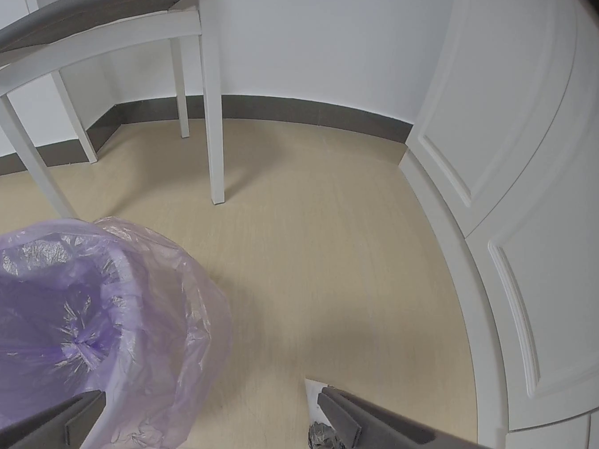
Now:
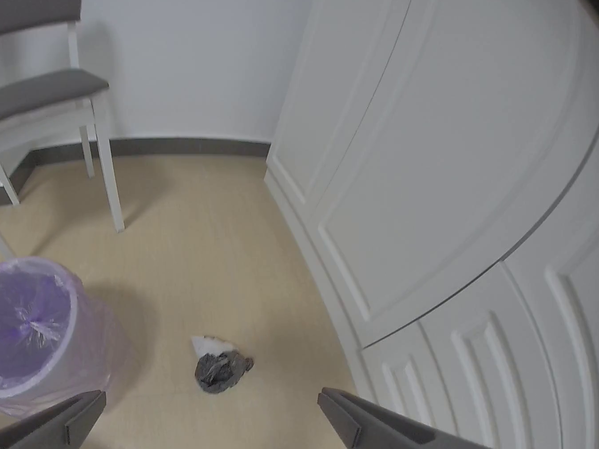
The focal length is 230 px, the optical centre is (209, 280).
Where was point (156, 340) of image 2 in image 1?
[253, 372]
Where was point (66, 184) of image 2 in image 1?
[154, 143]
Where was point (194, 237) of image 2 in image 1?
[319, 226]
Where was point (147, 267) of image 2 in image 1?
[251, 258]
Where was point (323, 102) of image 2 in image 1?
[498, 75]
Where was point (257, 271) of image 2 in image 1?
[400, 291]
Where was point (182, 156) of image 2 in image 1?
[297, 125]
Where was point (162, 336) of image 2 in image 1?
[262, 368]
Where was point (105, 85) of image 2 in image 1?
out of view
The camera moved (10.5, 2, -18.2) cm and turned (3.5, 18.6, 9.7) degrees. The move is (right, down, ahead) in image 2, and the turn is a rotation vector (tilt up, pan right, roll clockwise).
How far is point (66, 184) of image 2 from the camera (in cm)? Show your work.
Same point in image 1: (154, 143)
Lens distortion: too large to triangulate
Estimated depth ≈ 80.1 cm
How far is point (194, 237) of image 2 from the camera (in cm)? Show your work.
Same point in image 1: (319, 226)
Lens distortion: too large to triangulate
Estimated depth ≈ 71.5 cm
